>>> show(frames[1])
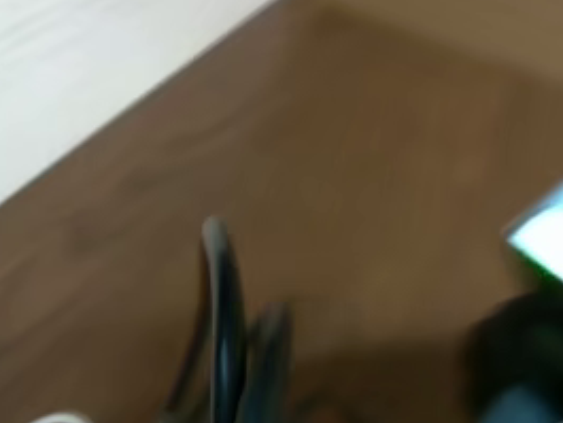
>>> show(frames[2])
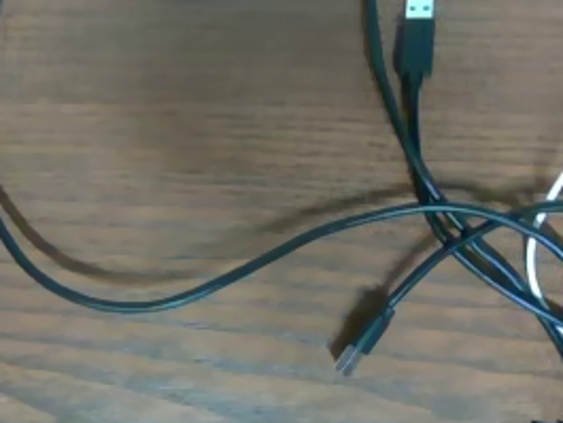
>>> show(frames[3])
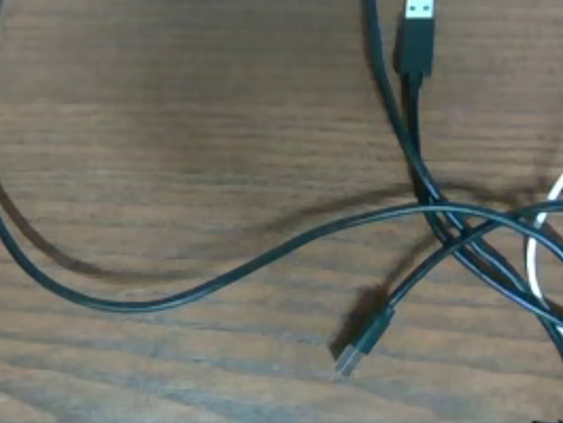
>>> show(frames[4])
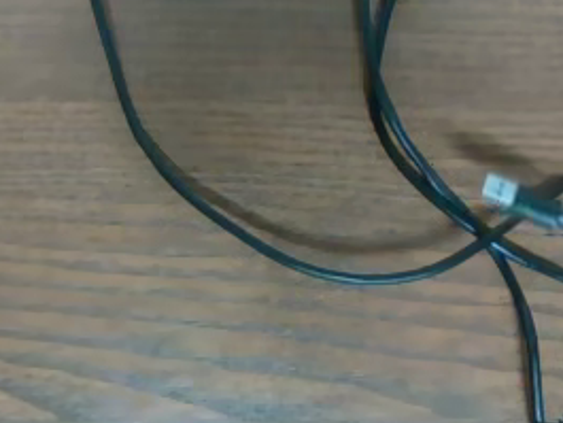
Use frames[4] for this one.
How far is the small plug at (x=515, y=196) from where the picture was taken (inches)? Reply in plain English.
The distance between the lens and the small plug at (x=515, y=196) is 12.5 inches.

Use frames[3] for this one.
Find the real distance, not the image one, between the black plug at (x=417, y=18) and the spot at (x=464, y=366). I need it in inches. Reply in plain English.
The black plug at (x=417, y=18) and the spot at (x=464, y=366) sit about 6.2 inches from each other.

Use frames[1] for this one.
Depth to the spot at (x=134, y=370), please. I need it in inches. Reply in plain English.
The distance between the camera and the spot at (x=134, y=370) comes out to 20.0 inches.

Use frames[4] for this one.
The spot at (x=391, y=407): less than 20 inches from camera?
Yes.

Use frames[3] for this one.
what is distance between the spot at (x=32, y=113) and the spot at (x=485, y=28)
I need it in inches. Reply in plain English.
As the crow flies, the spot at (x=32, y=113) to the spot at (x=485, y=28) is 8.4 inches.

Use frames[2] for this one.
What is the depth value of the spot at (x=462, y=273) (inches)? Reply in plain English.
The estimated depth of the spot at (x=462, y=273) from the camera is 12.2 inches.

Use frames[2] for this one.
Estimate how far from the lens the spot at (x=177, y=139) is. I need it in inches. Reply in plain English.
From the lens, the spot at (x=177, y=139) is about 12.3 inches away.

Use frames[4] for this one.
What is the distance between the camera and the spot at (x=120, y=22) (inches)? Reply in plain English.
From the lens, the spot at (x=120, y=22) is about 12.7 inches away.

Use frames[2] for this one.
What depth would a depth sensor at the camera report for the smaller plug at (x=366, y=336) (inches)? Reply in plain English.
The camera depth at the smaller plug at (x=366, y=336) is 11.7 inches.

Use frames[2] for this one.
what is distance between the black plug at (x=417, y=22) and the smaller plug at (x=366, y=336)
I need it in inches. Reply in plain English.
Measured point to point, the black plug at (x=417, y=22) and the smaller plug at (x=366, y=336) are 5.7 inches apart.

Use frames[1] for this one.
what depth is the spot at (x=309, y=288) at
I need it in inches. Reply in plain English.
As far as I can tell, the spot at (x=309, y=288) is 23.1 inches from the camera.

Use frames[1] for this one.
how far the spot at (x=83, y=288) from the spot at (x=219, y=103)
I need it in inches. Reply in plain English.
The segment joining the spot at (x=83, y=288) and the spot at (x=219, y=103) has a length of 11.5 inches.

